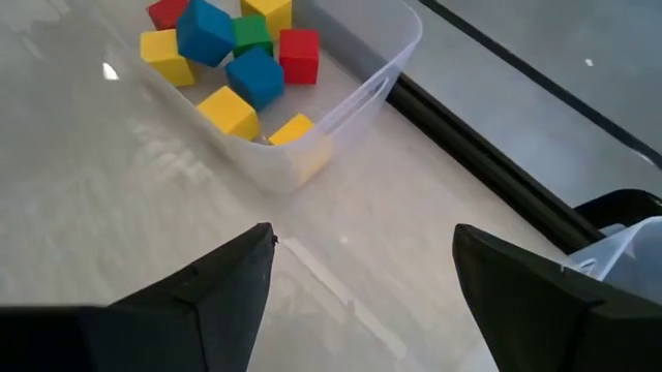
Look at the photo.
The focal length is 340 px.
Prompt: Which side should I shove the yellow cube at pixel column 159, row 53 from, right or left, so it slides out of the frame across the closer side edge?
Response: right

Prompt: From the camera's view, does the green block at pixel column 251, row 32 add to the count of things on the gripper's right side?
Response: no

